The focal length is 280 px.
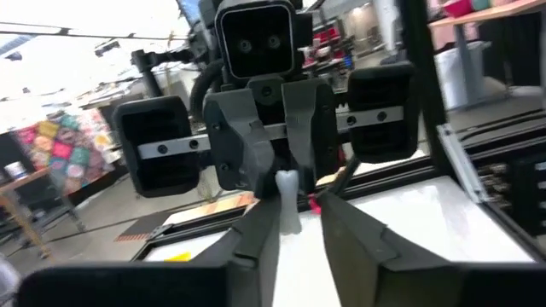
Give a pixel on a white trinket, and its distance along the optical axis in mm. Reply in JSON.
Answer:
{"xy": [288, 200], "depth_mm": 117}

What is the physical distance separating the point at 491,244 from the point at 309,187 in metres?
0.373

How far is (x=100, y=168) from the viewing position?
18.008ft

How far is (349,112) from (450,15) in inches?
103.51

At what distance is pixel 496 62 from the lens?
2892 millimetres

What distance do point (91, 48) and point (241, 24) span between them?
19.424ft

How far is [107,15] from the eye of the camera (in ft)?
11.869

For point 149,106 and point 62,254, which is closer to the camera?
point 149,106

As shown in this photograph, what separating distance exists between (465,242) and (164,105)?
0.427 metres

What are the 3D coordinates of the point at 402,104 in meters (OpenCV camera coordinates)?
(0.081, -0.033, 0.176)

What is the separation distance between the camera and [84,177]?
17.130ft

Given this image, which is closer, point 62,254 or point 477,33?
point 477,33

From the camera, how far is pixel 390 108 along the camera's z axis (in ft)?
0.582

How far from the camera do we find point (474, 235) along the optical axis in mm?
389

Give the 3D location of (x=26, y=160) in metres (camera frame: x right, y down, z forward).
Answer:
(-3.518, 0.067, 3.864)

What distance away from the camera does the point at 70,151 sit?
5.111 metres

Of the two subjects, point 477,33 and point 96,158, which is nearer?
point 477,33

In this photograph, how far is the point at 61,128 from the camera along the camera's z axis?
506.3 cm
